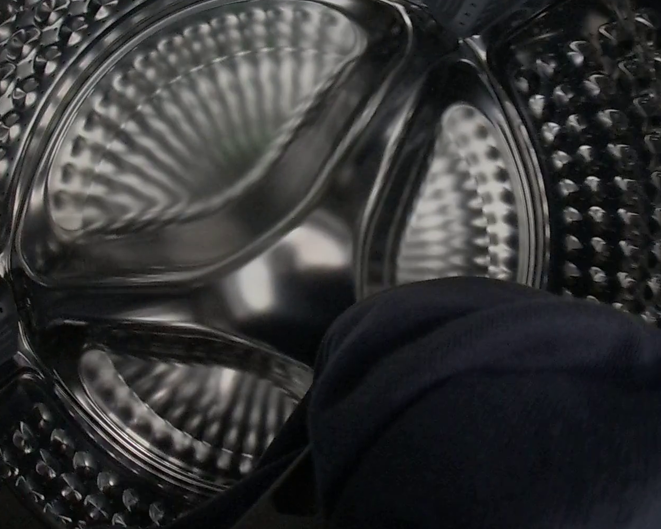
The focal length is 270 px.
In this photo, does point (362, 283) lie less than 0.1m from the point the shot was taken from? True or false? False
Estimate depth: point (336, 111). Tell me briefly. Roughly 0.173m from the viewpoint.
Need depth of point (171, 295) from the camera. Tell me briefly. The camera is 0.172m from point (171, 295).
Let me know the depth of point (164, 322). Tell me briefly. I'd estimate 0.178m.
Point (396, 274) — depth? Tell me briefly. It's roughly 0.186m from the lens.
